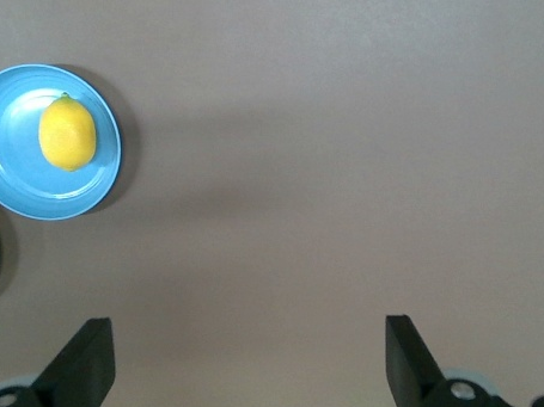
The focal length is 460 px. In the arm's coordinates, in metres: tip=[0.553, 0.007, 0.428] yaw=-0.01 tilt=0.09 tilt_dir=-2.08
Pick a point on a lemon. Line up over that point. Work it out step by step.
Lemon: pixel (67, 131)
Spot straight below the gripper: (285, 134)
Offset right in the picture ≈ -0.245 m
Offset up in the picture ≈ 0.016 m
Picture right, in the arm's axes = (cos(yaw), sin(yaw)) = (cos(-0.01), sin(-0.01)) = (1.000, -0.010)
Picture up, in the arm's axes = (-sin(yaw), cos(yaw)) = (0.010, 1.000)
Move = offset right × picture right + offset up × picture up = -0.245 × (1.000, -0.010) + 0.016 × (0.010, 1.000) = (-0.245, 0.018) m
Goal = tip + move = (0.553, 0.007) + (-0.245, 0.018) = (0.308, 0.025) m
Distance to move = √((-0.245)² + 0.018²) = 0.246 m
Lined up to begin with (within 0.02 m)? 0.246 ≥ 0.02, so no
